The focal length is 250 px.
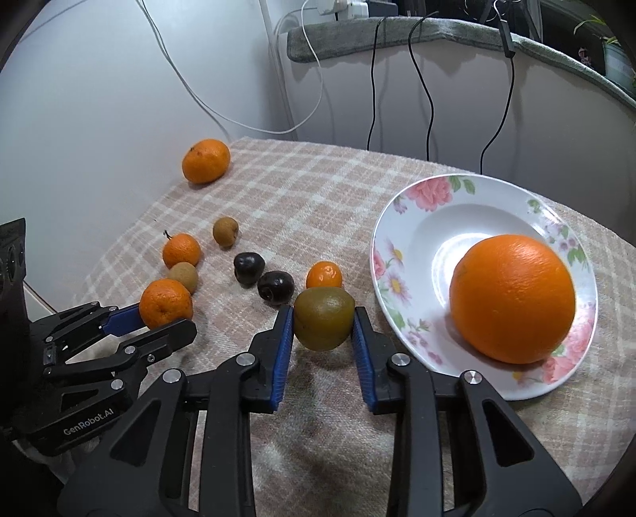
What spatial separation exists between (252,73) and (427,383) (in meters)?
0.53

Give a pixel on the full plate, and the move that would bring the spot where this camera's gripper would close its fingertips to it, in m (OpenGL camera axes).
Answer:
[402, 222], offset (0.055, 0.056, -0.032)

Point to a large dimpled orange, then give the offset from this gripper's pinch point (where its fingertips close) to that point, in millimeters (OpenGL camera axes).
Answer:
[512,298], offset (79, 16, 52)

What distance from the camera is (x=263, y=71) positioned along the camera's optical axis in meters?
0.40

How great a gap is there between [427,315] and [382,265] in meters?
0.04

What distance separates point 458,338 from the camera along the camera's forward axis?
112 millimetres

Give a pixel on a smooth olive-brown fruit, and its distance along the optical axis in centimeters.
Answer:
[324,318], 10.5 centimeters

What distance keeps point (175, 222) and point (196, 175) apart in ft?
0.24

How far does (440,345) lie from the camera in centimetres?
10.4

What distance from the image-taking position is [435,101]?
33.1 cm

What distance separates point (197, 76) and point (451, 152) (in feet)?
1.54

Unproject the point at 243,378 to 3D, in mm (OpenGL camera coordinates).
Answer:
(-25, -41, -68)

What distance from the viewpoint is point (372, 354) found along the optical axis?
8.2 centimetres

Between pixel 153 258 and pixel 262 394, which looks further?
pixel 153 258

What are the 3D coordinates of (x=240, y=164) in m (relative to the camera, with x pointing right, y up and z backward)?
(-0.116, 0.125, -0.329)

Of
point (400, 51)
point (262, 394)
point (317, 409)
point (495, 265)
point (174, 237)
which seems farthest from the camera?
point (400, 51)

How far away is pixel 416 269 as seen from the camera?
0.15 m

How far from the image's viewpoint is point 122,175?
0.26 m

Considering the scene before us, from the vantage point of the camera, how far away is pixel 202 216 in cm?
25.3

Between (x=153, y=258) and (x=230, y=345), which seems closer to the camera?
(x=230, y=345)
